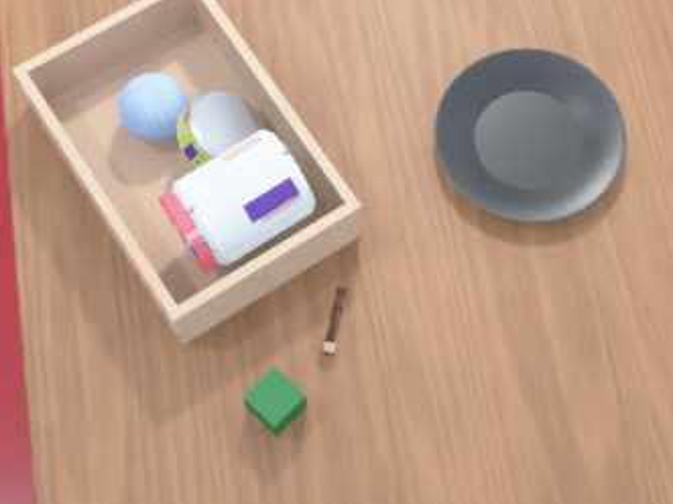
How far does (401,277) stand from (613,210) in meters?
0.220

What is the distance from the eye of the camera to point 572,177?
54.45 inches

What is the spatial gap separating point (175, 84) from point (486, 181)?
317 millimetres

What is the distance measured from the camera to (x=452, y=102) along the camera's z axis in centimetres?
140.2

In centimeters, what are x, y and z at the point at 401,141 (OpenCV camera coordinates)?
(6.5, -11.1, 140.6)

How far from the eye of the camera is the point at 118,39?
1399 millimetres

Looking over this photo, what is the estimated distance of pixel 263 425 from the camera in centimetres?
130.9

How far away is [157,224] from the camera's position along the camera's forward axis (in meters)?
1.376

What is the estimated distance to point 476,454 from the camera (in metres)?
1.297

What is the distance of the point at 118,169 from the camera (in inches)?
54.99

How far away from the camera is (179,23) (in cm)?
144.0

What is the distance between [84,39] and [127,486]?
0.425 metres

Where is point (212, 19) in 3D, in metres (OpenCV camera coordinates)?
(-0.122, -0.229, 1.387)

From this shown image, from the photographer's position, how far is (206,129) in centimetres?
133.5

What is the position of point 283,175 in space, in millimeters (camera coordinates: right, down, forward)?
(-47, -68, 1267)
